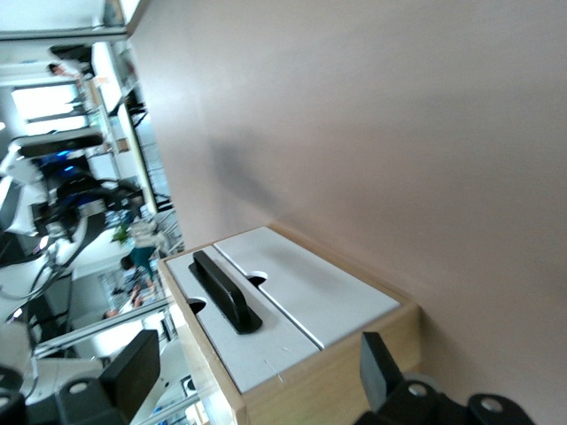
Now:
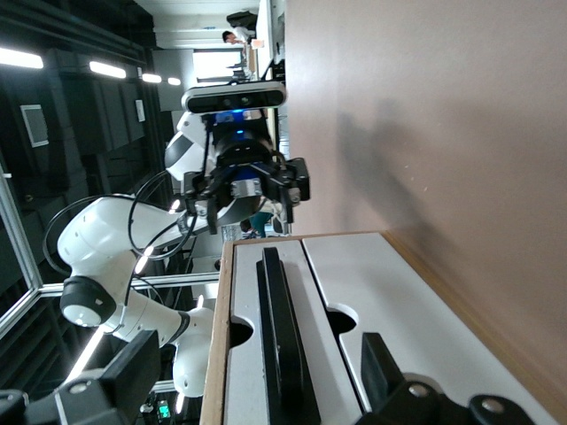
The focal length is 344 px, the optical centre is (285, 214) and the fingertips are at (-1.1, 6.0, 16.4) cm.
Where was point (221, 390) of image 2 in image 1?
[202, 330]
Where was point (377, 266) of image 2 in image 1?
[270, 245]
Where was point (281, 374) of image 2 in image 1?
[236, 305]
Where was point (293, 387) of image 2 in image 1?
[244, 311]
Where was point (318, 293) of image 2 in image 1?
[237, 270]
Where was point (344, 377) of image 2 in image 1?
[267, 302]
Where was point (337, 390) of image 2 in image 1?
[266, 308]
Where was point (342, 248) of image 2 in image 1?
[244, 241]
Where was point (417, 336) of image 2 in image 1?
[302, 274]
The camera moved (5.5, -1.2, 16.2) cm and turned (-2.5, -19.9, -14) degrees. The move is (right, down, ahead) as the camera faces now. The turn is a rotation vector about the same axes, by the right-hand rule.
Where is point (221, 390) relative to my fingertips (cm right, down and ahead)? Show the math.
Same point in image 1: (202, 330)
Lens distortion: small
With the camera's turn undone = (202, 330) rotated by (2.5, 19.9, 14) degrees = (300, 302)
Shift in y = 302 - 390 = -88 px
Pixels from centre = 302 - 214 = 88 px
Depth = (focal length · move down - pixels from centre · move ahead) / shift = (344 · (-1.2) - 88 · 16.2) / (-88) = (-412.8 - 1425.6) / (-88) = -1838.4 / (-88) = 20.9 cm
Right of the camera = (x - centre x) · depth / focal length = (221 - 285) · 20.9 / 344 = -3.9 cm
Down from the camera = (y - centre y) · depth / focal length = (390 - 214) · 20.9 / 344 = 10.7 cm
Offset = (right, down, depth) - fingertips = (-3.9, 10.7, 20.9) - (-1.1, 6.0, 16.4) = (-2.8, 4.7, 4.5) cm
If I closed now, would that point be between the fingertips? no
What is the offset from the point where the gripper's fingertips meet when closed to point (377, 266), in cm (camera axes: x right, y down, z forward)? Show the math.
Same point in image 1: (270, 245)
Lens distortion: small
With the camera's turn undone = (270, 245) rotated by (2.5, 19.9, 14) degrees = (386, 241)
Shift in y = 241 - 266 = -25 px
Pixels from centre = 241 - 214 = 27 px
Depth = (focal length · move down - pixels from centre · move ahead) / shift = (344 · (-1.2) - 27 · 16.2) / (-25) = (-412.8 - 437.4) / (-25) = -850.2 / (-25) = 34.0 cm
Right of the camera ≈ 9.1 cm
Down from the camera ≈ 5.3 cm
Offset = (right, down, depth) - fingertips = (9.1, 5.3, 34.0) - (-1.1, 6.0, 16.4) = (10.2, -0.7, 17.6) cm
If I closed now, would that point be between the fingertips? no
